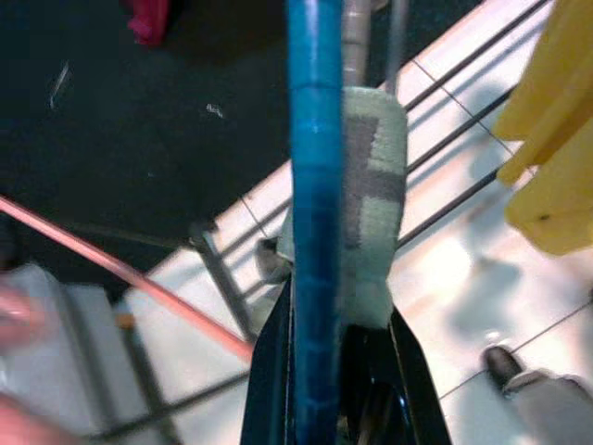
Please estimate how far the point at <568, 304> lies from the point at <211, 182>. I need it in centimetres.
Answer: Approximately 82.3 cm.
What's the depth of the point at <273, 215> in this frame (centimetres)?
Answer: It's 86.7 cm away.
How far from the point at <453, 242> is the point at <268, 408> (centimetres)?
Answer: Around 84.9 cm.
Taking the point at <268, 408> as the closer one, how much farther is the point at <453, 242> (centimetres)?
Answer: Around 77.0 cm, I think.
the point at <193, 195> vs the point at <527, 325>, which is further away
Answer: My answer is the point at <193, 195>.
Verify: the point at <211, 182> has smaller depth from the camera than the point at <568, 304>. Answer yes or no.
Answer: no
